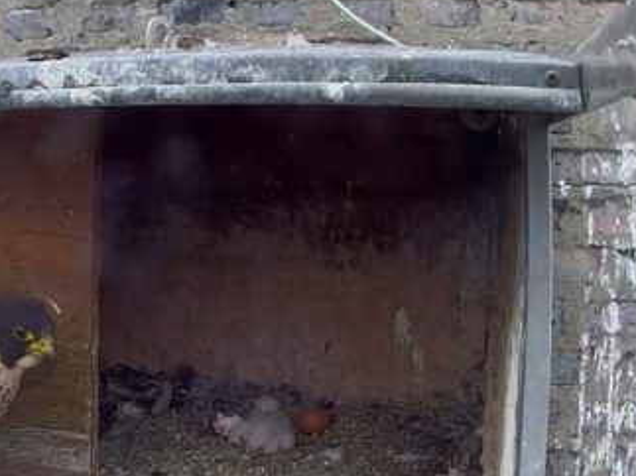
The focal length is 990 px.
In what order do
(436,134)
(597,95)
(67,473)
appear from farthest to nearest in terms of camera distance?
(436,134)
(67,473)
(597,95)

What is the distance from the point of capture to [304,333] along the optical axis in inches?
112

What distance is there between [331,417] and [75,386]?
32.4 inches

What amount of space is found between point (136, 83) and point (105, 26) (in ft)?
2.61

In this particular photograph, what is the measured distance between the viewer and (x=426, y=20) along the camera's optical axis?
2.17 m

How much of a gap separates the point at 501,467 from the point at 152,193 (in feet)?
4.30

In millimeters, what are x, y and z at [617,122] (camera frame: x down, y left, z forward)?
(-240, -624, 2135)

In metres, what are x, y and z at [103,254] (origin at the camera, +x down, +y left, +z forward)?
(0.05, 0.64, 2.92)

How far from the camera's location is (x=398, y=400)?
9.15 ft

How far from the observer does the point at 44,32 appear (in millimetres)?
2306

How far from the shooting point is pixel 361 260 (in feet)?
9.16

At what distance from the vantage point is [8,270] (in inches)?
86.2

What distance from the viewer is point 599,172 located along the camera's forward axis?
2124mm

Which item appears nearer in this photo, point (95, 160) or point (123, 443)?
point (95, 160)

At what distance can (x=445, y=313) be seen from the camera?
2732 millimetres

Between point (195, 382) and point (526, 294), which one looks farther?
point (195, 382)

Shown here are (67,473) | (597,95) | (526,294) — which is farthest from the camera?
(67,473)

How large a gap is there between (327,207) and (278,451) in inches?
27.3

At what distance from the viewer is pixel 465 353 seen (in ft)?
8.88

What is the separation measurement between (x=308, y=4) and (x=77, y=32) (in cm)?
54

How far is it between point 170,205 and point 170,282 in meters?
0.23

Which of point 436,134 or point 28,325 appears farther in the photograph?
point 436,134

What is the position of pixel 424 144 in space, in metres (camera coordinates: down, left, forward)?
(-0.25, -0.28, 2.67)
